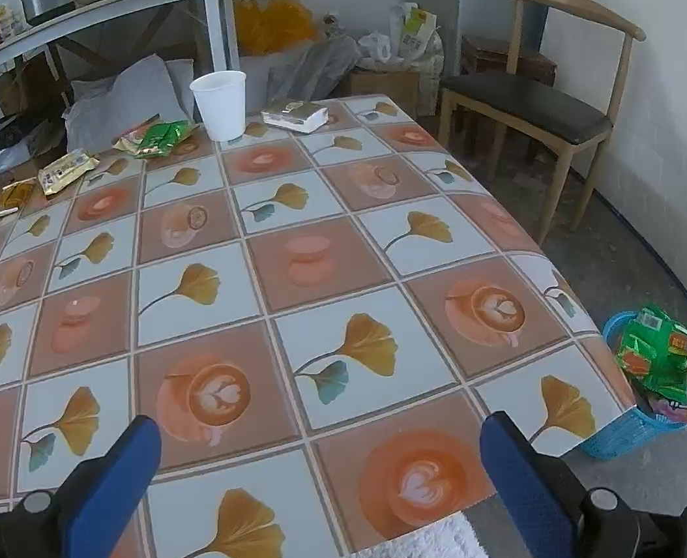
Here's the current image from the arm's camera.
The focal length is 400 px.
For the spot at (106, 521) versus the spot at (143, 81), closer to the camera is the spot at (106, 521).
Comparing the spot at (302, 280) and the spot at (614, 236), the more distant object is the spot at (614, 236).
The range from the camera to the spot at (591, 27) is one thousand ninety-nine millimetres.
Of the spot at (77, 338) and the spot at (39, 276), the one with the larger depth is the spot at (39, 276).
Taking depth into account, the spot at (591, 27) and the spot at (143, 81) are one thousand seven hundred twenty-five millimetres apart.
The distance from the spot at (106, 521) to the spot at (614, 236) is one thousand four hundred seventy-three millimetres.
